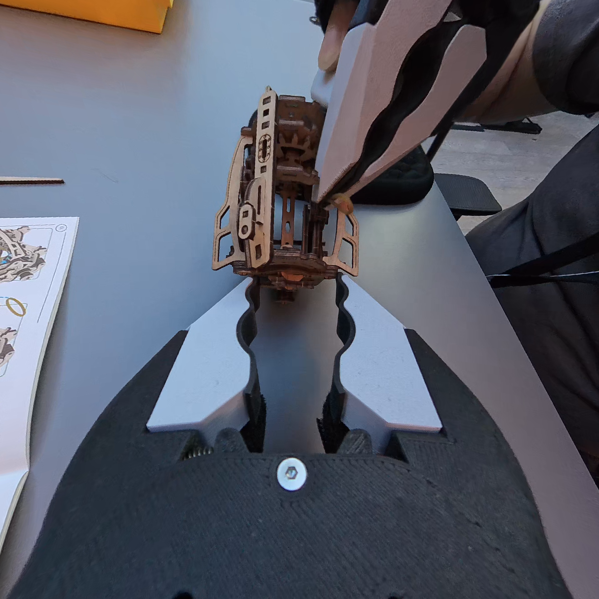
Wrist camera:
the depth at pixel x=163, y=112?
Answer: 242 mm.
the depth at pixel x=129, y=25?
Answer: 291 mm.
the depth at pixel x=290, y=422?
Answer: 143 mm.
